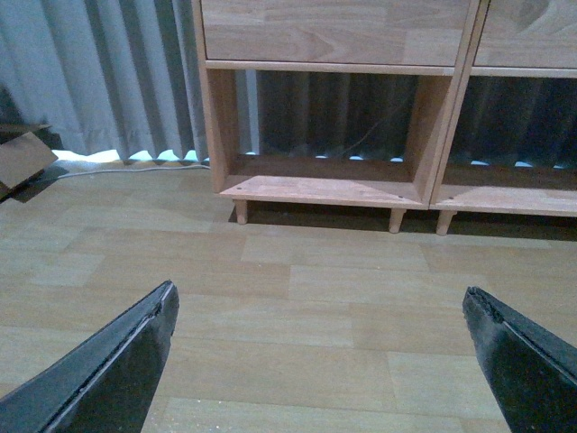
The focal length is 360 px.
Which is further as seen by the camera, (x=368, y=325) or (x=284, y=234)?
(x=284, y=234)

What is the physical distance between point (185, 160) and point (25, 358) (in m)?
0.86

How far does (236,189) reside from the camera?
1068 mm

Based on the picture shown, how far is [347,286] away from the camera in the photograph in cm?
88.3

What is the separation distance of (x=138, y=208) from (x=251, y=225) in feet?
1.27

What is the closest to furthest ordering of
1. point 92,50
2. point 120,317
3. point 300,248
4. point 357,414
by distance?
point 120,317
point 357,414
point 300,248
point 92,50

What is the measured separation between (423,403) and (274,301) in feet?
1.21

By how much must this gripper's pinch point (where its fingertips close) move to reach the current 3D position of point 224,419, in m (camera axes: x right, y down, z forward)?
(-0.116, 0.313, 0.505)

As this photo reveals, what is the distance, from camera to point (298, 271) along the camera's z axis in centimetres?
92.7

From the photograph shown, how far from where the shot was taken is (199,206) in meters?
1.18

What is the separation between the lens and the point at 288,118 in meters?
1.20

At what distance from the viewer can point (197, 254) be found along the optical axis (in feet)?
3.22

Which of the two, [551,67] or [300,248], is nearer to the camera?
[551,67]

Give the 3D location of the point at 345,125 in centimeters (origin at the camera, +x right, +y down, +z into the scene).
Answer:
(19.2, -32.0, 120.0)

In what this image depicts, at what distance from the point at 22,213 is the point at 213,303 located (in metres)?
0.76

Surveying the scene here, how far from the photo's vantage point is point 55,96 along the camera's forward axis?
1277 mm

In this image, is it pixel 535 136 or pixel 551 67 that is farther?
pixel 535 136

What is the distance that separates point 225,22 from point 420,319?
30.61 inches

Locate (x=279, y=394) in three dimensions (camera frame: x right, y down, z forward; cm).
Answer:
(-1.5, 31.1, 64.4)

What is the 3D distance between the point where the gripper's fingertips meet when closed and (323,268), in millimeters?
849

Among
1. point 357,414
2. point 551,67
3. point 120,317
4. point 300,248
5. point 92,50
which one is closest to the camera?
point 120,317

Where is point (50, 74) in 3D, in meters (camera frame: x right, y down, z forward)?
(-0.825, -0.510, 1.235)

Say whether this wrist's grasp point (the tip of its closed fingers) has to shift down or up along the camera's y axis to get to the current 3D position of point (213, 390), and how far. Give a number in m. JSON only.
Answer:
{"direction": "down", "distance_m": 0.284}

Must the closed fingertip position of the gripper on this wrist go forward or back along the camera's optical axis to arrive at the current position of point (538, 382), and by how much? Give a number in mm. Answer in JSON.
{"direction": "back", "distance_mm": 26}

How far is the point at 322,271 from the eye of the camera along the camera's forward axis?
93.1 centimetres

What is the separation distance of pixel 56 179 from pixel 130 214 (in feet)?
1.37

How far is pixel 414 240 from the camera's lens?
103.6 centimetres
